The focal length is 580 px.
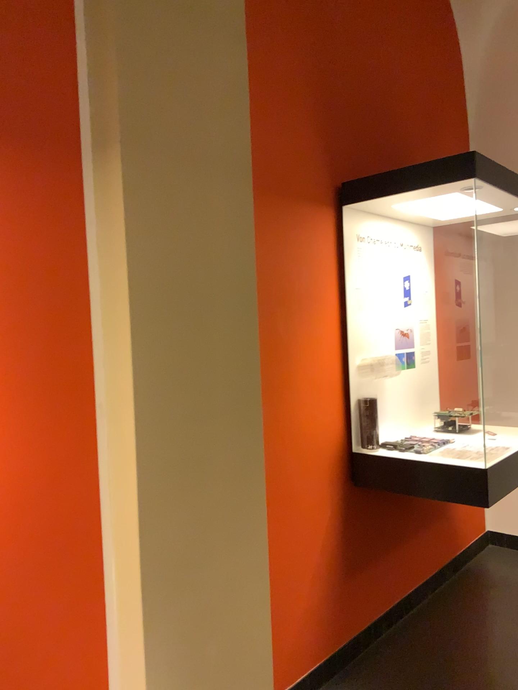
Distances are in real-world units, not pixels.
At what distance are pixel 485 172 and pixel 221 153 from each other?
1051 millimetres

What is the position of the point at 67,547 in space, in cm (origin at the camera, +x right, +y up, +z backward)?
(-50, -55, -152)

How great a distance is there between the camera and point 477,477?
2.19 m

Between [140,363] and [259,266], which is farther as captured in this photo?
[259,266]

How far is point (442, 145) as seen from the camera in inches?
132

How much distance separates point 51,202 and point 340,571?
6.17 feet

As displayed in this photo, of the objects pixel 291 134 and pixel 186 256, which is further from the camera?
pixel 291 134

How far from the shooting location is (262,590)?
191cm

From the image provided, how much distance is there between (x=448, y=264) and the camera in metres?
3.10

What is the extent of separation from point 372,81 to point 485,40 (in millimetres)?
1370

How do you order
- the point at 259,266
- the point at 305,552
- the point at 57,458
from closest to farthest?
1. the point at 57,458
2. the point at 259,266
3. the point at 305,552

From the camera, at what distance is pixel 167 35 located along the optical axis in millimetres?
1647

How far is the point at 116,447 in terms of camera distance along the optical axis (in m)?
1.59

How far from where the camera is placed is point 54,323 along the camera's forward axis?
151cm

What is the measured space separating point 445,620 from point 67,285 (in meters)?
2.40

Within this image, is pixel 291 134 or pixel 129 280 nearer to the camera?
pixel 129 280

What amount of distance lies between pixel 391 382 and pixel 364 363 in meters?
0.25

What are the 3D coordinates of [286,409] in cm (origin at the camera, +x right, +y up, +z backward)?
(11, -28, -221)

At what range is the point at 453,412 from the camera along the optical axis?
2904 mm

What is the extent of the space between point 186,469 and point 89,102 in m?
1.08

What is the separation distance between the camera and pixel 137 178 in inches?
61.9

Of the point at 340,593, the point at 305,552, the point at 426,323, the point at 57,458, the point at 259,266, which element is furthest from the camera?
the point at 426,323

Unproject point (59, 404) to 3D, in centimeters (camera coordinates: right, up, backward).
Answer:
(-52, -18, -152)
